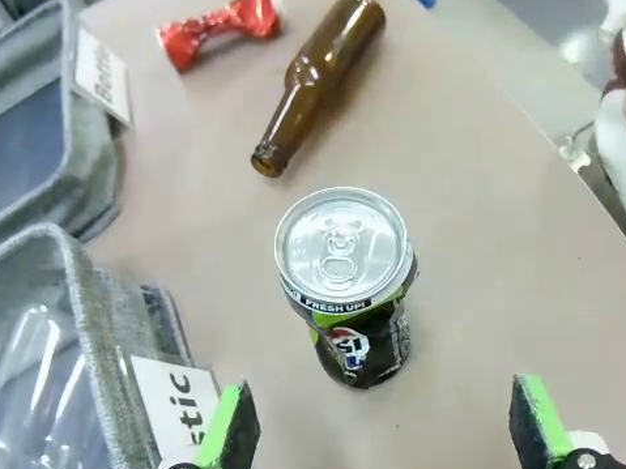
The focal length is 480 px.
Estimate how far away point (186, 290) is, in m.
0.32
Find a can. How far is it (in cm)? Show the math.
Pixel: (346, 263)
Edge pixels: (293, 307), (417, 262)
Apparent size = sqrt((417 - 293)^2 + (307 - 262)^2) = 132 px
Physical size: about 5.3 cm
Distance from the camera = focal length * physical size / apparent size = 480 * 5.3 / 132 = 19.3 cm
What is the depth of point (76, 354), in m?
0.29
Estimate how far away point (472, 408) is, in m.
0.28
